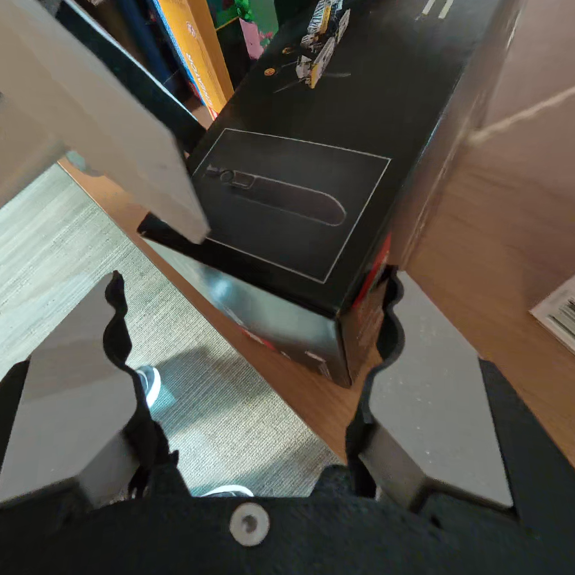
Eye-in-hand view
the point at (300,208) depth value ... 11.7 cm.
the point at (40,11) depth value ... 7.0 cm.
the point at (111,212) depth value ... 33.9 cm.
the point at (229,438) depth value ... 85.8 cm.
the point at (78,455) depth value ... 5.7 cm.
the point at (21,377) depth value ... 7.1 cm.
